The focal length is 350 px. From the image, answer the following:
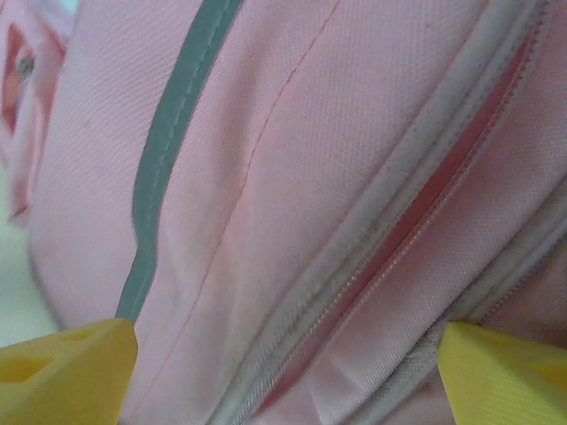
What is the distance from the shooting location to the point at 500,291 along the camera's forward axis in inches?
3.32

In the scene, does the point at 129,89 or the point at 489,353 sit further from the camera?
the point at 129,89

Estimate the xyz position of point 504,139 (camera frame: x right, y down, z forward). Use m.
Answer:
(0.051, -0.016, 0.078)

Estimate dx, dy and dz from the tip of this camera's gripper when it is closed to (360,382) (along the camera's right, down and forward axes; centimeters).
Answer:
(2.1, 1.5, 0.4)

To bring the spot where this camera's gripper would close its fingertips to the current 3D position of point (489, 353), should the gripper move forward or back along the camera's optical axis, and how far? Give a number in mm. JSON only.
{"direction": "back", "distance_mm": 21}

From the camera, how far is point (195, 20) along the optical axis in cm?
10.0

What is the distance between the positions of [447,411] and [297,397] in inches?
1.69

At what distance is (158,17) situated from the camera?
0.106 metres

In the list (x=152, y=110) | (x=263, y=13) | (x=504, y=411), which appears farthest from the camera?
(x=152, y=110)

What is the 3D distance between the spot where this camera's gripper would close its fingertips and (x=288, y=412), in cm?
3.3

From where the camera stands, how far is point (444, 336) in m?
0.090

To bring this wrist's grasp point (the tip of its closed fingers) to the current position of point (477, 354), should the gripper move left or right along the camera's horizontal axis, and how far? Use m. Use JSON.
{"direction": "right", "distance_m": 0.041}

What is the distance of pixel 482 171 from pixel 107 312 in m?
0.153

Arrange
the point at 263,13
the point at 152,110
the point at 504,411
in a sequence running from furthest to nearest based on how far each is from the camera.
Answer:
1. the point at 152,110
2. the point at 263,13
3. the point at 504,411

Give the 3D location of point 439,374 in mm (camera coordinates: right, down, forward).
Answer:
(43, 44, 93)

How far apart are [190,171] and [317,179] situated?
0.159 ft

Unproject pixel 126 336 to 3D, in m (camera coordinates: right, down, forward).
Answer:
(-0.040, 0.033, 0.090)

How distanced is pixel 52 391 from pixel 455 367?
87mm

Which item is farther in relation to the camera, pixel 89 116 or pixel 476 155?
pixel 89 116

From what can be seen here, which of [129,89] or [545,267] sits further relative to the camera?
[129,89]

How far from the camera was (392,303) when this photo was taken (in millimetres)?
93

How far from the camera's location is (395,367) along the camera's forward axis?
0.093 metres

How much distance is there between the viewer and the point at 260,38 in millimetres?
93

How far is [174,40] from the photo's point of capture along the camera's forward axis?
105 millimetres

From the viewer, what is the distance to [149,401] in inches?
5.48

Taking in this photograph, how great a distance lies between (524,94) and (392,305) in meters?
0.059

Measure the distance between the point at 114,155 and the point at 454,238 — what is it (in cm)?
11.4
